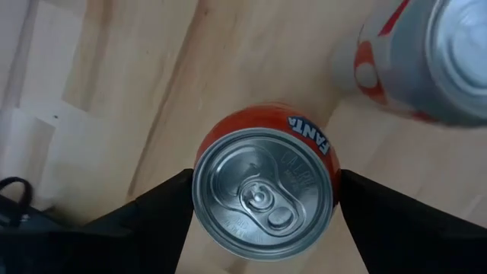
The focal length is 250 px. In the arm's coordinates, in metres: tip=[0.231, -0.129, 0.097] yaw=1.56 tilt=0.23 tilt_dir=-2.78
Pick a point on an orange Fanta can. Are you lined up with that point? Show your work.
Orange Fanta can: at (262, 191)
Where the gripper would land: (267, 182)
Offset right in the image: about -0.002 m
Offset up in the image: about 0.002 m
Image right, in the arm's axes = (cos(yaw), sin(yaw)) = (cos(1.56), sin(1.56)) = (0.011, 1.000)
Image up, in the arm's axes = (-sin(yaw), cos(yaw)) = (-1.000, 0.011)
Move = offset right * image right + offset up * image up = -0.002 * (0.011, 1.000) + 0.002 * (-1.000, 0.011) = (-0.002, -0.002) m
New position = tip + move = (0.231, -0.129) + (-0.002, -0.002) = (0.229, -0.131) m
Distance to move = sqrt((-0.002)^2 + (-0.002)^2) = 0.003 m
Lined up (within 0.02 m)? 0.003 < 0.02, so yes
